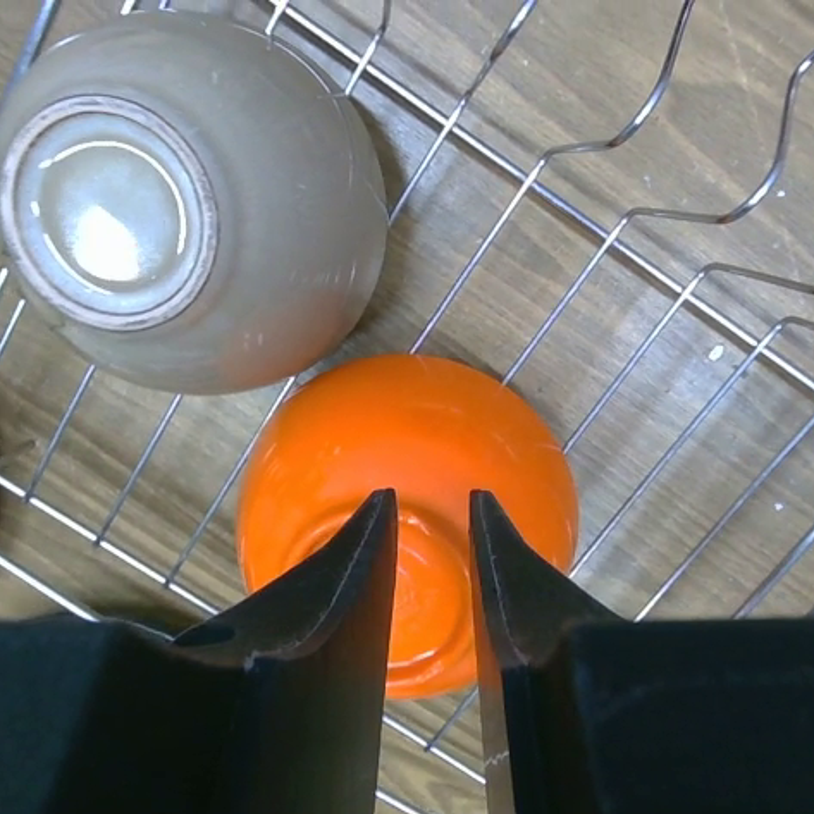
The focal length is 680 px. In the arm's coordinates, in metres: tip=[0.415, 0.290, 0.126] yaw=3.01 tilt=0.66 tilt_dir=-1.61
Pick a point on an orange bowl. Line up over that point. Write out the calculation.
Orange bowl: at (422, 448)
Where the gripper would land: (447, 456)
Error right in the image: about -0.007 m
Error up in the image: about 0.002 m
Image right, in the arm's axes = (cos(yaw), sin(yaw)) = (cos(3.01), sin(3.01)) = (-0.991, 0.131)
Image up, in the arm's axes = (-sin(yaw), cos(yaw)) = (-0.131, -0.991)
Move = error right * image right + error up * image up = -0.007 * (-0.991, 0.131) + 0.002 * (-0.131, -0.991) = (0.007, -0.003) m
Goal = tip + move = (0.415, 0.290) + (0.007, -0.003) = (0.422, 0.287) m
Distance to move = sqrt(0.007^2 + (-0.003)^2) = 0.008 m
Lined up already (within 0.02 m)? 0.008 < 0.02, so yes
